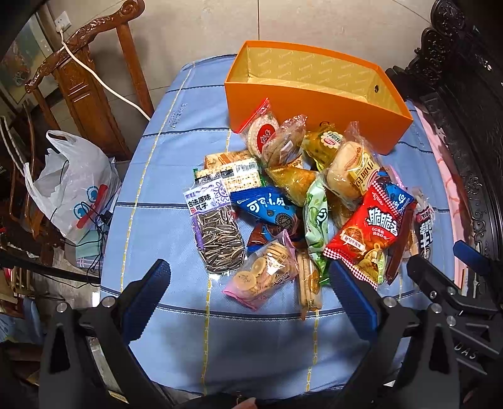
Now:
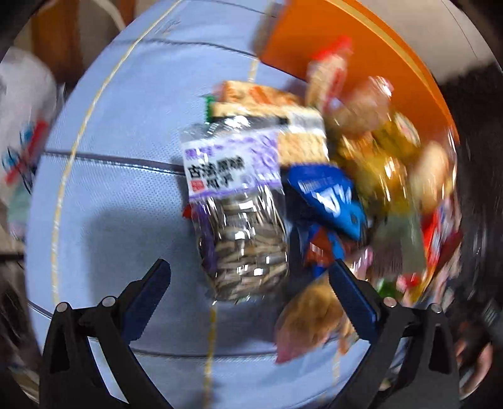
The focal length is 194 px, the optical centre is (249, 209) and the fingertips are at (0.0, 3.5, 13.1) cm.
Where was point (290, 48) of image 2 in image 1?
[245, 117]
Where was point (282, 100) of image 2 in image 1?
[237, 157]
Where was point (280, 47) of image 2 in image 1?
[239, 119]
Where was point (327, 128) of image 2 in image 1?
[262, 165]
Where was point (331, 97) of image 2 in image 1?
[261, 144]
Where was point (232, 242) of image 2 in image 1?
[209, 234]
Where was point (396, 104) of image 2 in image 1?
[330, 123]
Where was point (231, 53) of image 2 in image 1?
[214, 131]
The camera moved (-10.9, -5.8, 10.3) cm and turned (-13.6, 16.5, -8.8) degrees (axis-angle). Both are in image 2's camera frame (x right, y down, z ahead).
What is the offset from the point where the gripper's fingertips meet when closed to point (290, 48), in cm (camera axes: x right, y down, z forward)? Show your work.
Same point in image 1: (245, 117)
Lens distortion: too large to triangulate
Estimated depth ≈ 15.3 cm
Right of the camera ≈ 4.5 cm
Down from the camera ≈ -17.5 cm
Offset = (right, down, depth) - fingertips = (4.5, -17.5, 15.3) - (0.0, 3.5, 13.1) = (4.5, -21.0, 2.2) cm
Between the fingers? no
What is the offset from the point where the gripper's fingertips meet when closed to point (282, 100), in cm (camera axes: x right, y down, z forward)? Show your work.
Same point in image 1: (237, 157)
Lens distortion: large, but it has little effect on this depth
Corrected for the turn = (237, 157) rotated by (13.6, -16.5, 8.8) degrees = (187, 92)
Parallax in x = 187 - 282 = -95 px
Pixels from centre = 187 - 249 = -62 px
Depth = (focal length · move right - pixels from centre · move ahead) / parallax = (194 · (-10.9) - (-62) · 10.3) / (-95) = (-2114.6 - (-638.6)) / (-95) = -1476 / (-95) = 15.5 cm
Right of the camera ≈ 3.0 cm
Down from the camera ≈ -9.8 cm
Offset = (right, down, depth) - fingertips = (3.0, -9.8, 15.5) - (0.0, 3.5, 13.1) = (3.0, -13.3, 2.4) cm
Between the fingers? no
